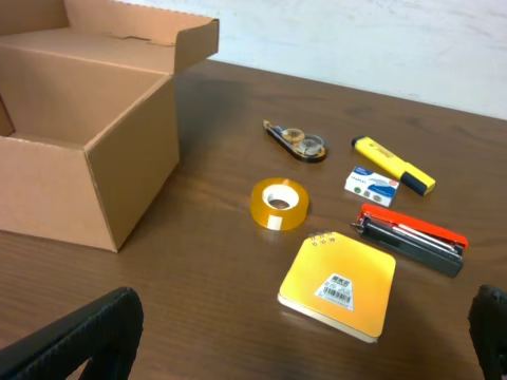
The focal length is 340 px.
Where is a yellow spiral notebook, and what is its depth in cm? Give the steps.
Pixel: (336, 288)
Edges: (294, 261), (387, 302)
Size in pixels = √((387 − 294)² + (302 − 261)²) = 102 px
Actual size ≈ 7.8 cm
Distance from the camera = focal length × actual size / size in pixels = 340 × 7.8 / 102 = 26.0 cm
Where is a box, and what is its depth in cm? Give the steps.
Pixel: (371, 185)
Edges: (349, 177), (394, 195)
Size in pixels = √((394 − 349)² + (195 − 177)²) = 48 px
Actual size ≈ 5.1 cm
Distance from the camera = focal length × actual size / size in pixels = 340 × 5.1 / 48 = 36.1 cm
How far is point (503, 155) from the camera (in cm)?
48.5
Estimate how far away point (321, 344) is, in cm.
24.3
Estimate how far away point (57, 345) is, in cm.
6.5
